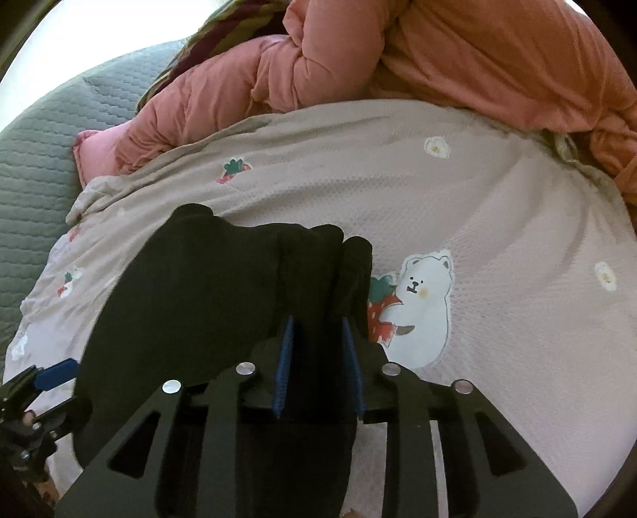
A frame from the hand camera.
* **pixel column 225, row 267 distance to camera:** 15 centimeters
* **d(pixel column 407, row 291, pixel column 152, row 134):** 55 centimeters
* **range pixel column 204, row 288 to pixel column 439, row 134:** 32 centimeters
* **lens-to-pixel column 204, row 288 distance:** 14 centimeters
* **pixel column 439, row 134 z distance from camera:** 26 centimeters
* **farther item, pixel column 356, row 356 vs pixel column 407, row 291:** Pixel column 407, row 291
